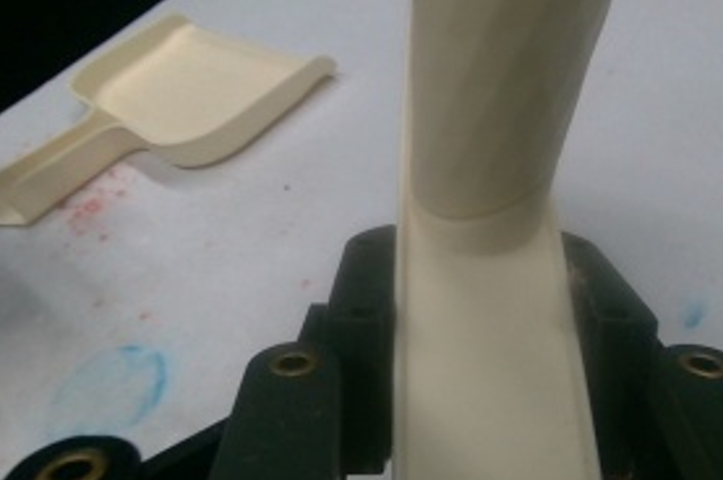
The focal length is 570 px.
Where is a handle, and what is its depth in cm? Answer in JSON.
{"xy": [19, 194], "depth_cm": 29.2}
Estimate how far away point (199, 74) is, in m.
0.36
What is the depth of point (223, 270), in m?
0.24
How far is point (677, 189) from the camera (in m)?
0.21
